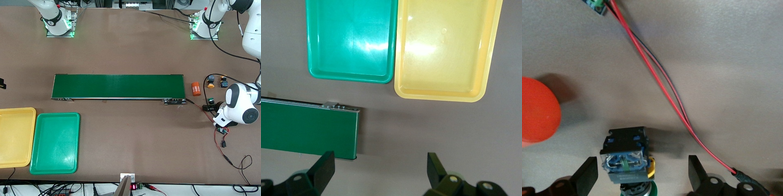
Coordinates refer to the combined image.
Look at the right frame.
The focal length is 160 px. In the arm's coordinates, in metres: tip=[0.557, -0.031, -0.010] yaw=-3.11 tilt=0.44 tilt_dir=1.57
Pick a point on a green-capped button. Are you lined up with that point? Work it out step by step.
Green-capped button: pixel (625, 157)
Where the gripper would land: (643, 159)
Error right in the picture ≈ -0.011 m
Error up in the picture ≈ 0.035 m
Picture right, in the arm's axes = (cos(yaw), sin(yaw)) = (cos(-3.11), sin(-3.11)) = (-1.000, -0.032)
Picture up, in the arm's axes = (-sin(yaw), cos(yaw)) = (0.032, -1.000)
Move = error right × picture right + error up × picture up = -0.011 × (-1.000, -0.032) + 0.035 × (0.032, -1.000) = (0.012, -0.035) m
Target = tip + move = (0.557, -0.031) + (0.012, -0.035) = (0.569, -0.066) m
Distance to move = √(0.012² + (-0.035)²) = 0.037 m
Lined up (within 0.02 m)? 0.037 ≥ 0.02, so no
